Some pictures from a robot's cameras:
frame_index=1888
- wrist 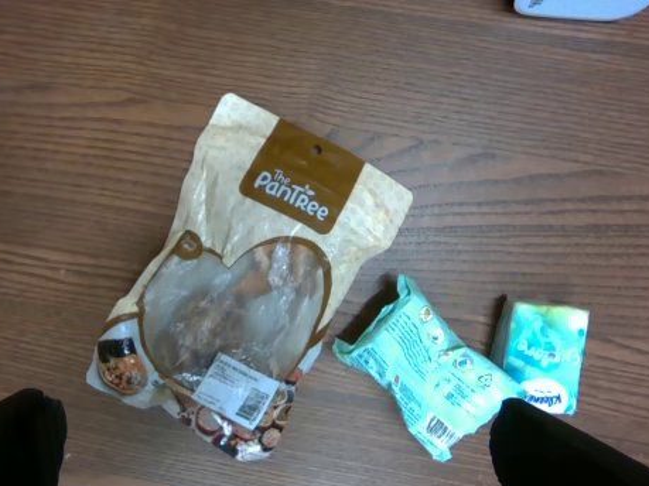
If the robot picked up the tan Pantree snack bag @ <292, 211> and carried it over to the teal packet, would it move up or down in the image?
Down.

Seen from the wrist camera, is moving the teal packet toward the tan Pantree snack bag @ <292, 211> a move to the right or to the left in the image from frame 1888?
Left.

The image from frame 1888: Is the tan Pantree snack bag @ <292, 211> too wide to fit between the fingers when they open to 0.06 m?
Yes.

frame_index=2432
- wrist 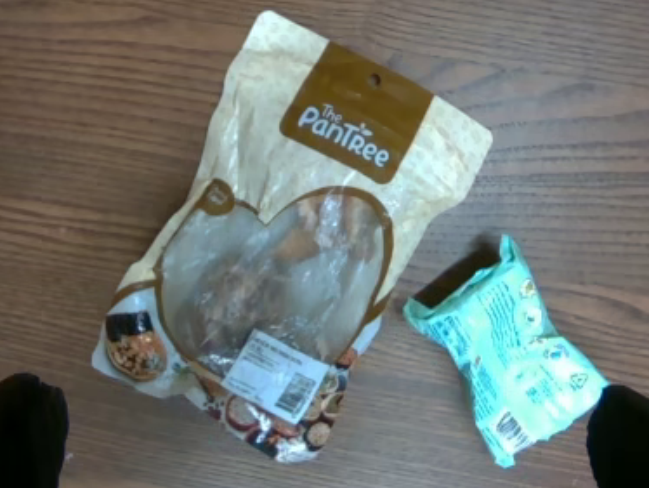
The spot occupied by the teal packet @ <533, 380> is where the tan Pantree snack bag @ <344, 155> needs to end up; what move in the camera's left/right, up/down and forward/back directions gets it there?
0.105 m right, 0.124 m down and 0.005 m forward.

